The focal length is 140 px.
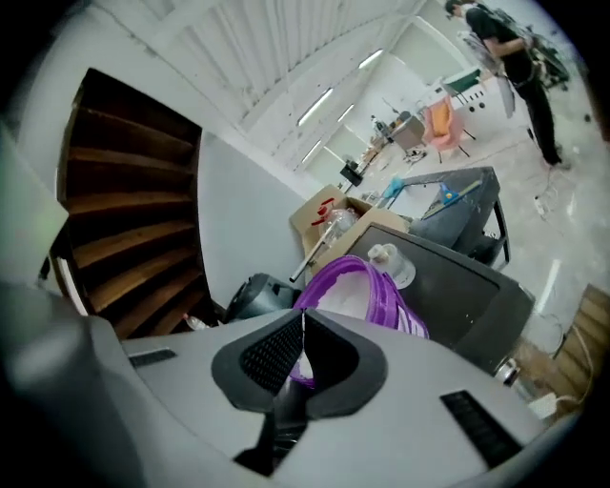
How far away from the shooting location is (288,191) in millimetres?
1433

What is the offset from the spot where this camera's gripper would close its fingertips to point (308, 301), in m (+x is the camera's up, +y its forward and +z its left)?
(-0.051, 0.131, -0.013)

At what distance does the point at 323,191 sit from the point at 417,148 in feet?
11.960

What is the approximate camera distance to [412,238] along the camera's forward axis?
28.5 cm

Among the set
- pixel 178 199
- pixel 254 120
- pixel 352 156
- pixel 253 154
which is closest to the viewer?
pixel 178 199

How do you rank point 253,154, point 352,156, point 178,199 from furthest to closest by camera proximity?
point 352,156 > point 253,154 > point 178,199

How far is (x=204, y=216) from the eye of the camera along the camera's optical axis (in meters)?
1.385

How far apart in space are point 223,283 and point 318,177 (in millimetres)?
5226

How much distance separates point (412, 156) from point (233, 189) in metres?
4.141

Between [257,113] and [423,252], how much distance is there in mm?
2563

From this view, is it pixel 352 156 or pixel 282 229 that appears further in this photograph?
pixel 352 156

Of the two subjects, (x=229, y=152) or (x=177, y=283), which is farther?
(x=229, y=152)

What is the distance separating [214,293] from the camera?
161.2 cm

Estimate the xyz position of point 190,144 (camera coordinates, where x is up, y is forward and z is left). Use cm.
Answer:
(95.2, 103.6, 112.9)

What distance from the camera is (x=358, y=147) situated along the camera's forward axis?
493.1cm

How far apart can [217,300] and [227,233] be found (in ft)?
3.072

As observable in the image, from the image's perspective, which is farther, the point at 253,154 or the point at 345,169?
the point at 345,169

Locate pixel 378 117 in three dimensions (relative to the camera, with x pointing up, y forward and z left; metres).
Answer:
(4.327, 3.808, -2.591)

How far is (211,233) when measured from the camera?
143.6 centimetres

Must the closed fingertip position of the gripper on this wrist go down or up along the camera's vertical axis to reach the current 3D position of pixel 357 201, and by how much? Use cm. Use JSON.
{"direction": "up", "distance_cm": 35.4}

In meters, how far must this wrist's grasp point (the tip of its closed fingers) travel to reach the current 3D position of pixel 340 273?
0.126

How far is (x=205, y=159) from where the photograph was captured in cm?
125.6

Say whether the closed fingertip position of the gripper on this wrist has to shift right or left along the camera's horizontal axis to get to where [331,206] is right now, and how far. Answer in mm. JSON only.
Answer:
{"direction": "right", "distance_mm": 166}

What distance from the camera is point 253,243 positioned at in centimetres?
151.5

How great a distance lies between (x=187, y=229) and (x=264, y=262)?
0.892m

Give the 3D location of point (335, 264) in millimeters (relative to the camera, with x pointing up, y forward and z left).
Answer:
(-35, 213, -47)

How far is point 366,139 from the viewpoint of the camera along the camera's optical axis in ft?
14.750
